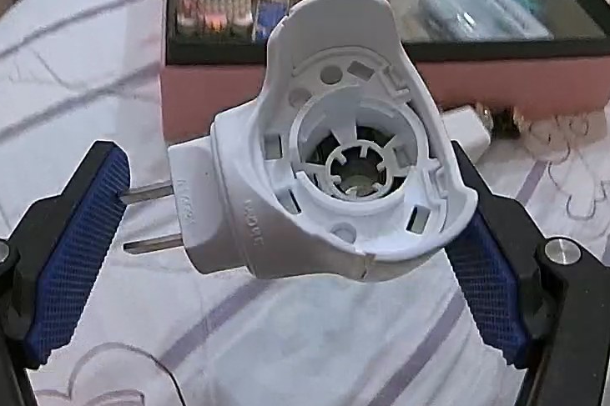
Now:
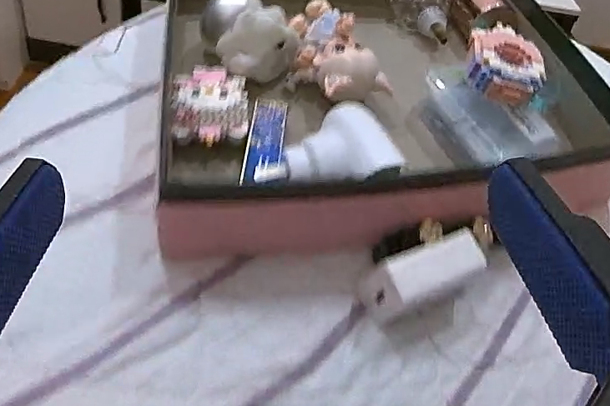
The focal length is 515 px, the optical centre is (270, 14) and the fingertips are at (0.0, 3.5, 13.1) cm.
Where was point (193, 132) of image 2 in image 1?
[198, 21]
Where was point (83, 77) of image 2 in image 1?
out of view
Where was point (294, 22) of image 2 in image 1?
out of view
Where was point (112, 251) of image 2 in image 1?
[113, 129]
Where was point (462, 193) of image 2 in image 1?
[462, 74]
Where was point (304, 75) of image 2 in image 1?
out of view
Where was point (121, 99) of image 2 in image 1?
out of view
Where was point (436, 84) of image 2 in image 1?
out of view
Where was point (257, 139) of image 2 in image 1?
[261, 27]
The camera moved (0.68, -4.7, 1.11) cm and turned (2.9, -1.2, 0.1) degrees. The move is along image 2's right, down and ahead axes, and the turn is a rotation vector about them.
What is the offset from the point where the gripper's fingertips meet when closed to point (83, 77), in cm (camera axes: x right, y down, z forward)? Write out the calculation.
Match in image 1: out of view, so can't triangulate
Depth ≈ 32.6 cm
Right of the camera ≈ -12.5 cm
Down from the camera ≈ 4.2 cm
Offset = (right, down, depth) − fingertips = (-12.5, 4.2, 32.6) − (0.0, 3.5, 13.1) = (-12.5, 0.7, 19.5) cm
Between the fingers? no
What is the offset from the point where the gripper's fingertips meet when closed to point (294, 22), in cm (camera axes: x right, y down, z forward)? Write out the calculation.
Match in image 1: out of view, so can't triangulate
Depth ≈ 34.5 cm
Right of the camera = (x − centre x) × depth ÷ focal length = (294 − 270) × 34.5 ÷ 515 = 1.6 cm
Down from the camera = (y − centre y) × depth ÷ focal length = (22 − 14) × 34.5 ÷ 515 = 0.5 cm
Offset = (right, down, depth) − fingertips = (1.6, 0.5, 34.5) − (0.0, 3.5, 13.1) = (1.6, -3.0, 21.4) cm
Between the fingers? no
